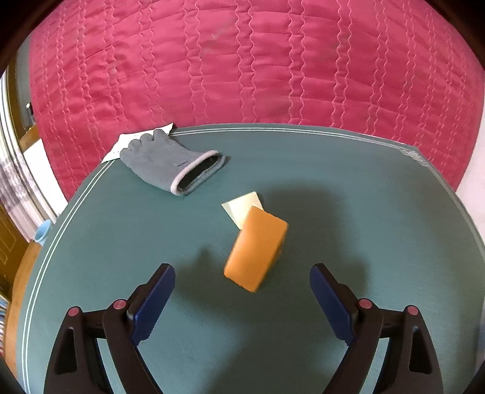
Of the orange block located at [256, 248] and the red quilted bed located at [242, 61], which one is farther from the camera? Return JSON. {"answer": "red quilted bed"}
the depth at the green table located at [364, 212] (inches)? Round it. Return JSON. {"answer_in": 7}
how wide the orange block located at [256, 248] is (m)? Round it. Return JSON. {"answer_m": 0.03}
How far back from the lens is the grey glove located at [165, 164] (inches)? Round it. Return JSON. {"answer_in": 9}
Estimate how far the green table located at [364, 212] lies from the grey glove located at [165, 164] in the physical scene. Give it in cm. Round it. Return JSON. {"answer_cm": 26}
